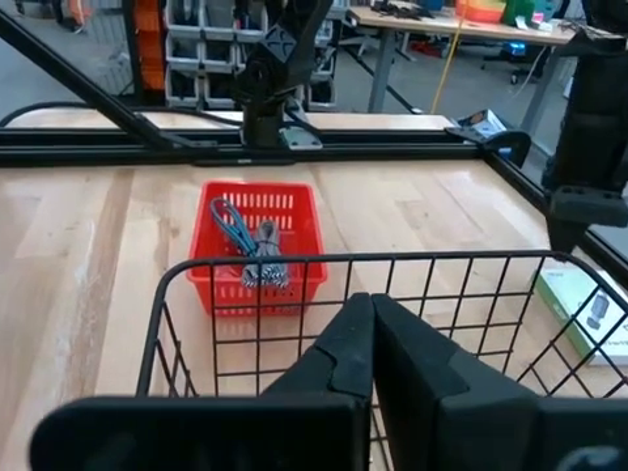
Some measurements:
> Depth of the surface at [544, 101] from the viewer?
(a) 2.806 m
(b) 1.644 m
(a) 2.806 m
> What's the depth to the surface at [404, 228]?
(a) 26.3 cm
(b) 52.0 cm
(b) 52.0 cm
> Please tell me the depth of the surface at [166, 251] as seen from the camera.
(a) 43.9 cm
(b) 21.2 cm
(a) 43.9 cm
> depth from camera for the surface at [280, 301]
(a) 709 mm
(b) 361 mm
(b) 361 mm
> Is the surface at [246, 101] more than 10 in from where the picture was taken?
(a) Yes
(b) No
(a) Yes
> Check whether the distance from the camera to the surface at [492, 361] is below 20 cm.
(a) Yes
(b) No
(b) No
